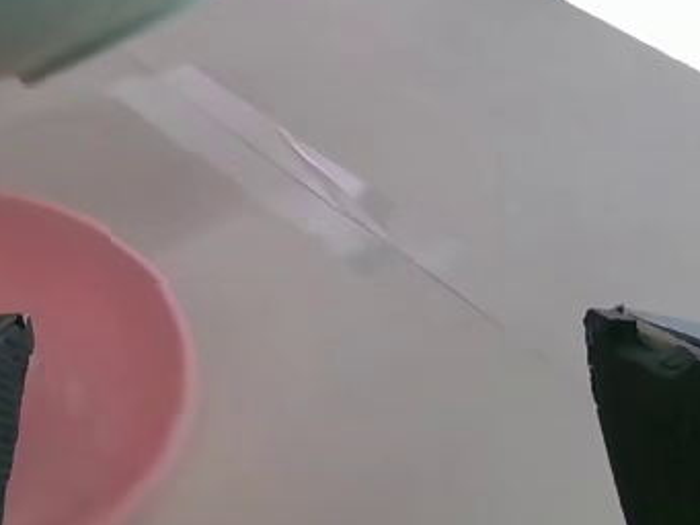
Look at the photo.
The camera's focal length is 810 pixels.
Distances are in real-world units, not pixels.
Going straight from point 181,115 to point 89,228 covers 0.159 metres.
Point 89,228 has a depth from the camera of 0.275 metres.
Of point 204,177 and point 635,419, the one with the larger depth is point 204,177.
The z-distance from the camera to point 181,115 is 0.421 metres.
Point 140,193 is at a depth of 0.368 metres.
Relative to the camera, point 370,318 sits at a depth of 0.352 metres.
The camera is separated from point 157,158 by 0.390 metres.
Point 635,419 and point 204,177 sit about 0.320 metres from each other.
